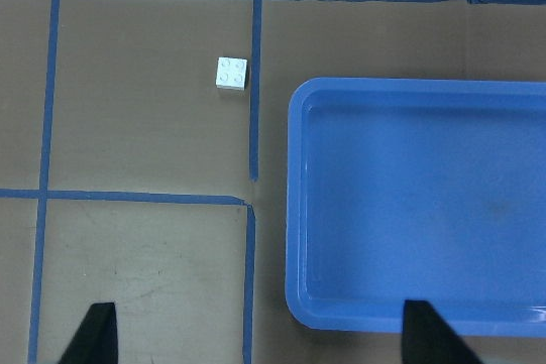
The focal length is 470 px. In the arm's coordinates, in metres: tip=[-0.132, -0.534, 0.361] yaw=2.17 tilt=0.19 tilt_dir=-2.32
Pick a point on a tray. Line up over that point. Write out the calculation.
Tray: pixel (417, 176)
Where the gripper would land: (251, 215)
Gap right in the image ≈ 0.186 m
Gap up in the image ≈ 0.044 m
Image right, in the arm's axes = (cos(yaw), sin(yaw)) = (cos(2.17), sin(2.17)) = (-0.564, 0.826)
Image up, in the arm's axes = (-sin(yaw), cos(yaw)) = (-0.826, -0.564)
Move = gap right × image right + gap up × image up = 0.186 × (-0.564, 0.826) + 0.044 × (-0.826, -0.564) = (-0.141, 0.129) m
Goal = tip + move = (-0.132, -0.534) + (-0.141, 0.129) = (-0.273, -0.405) m
Distance to move = √((-0.141)² + 0.129²) = 0.191 m
Lined up already (within 0.02 m)? 0.191 ≥ 0.02, so no
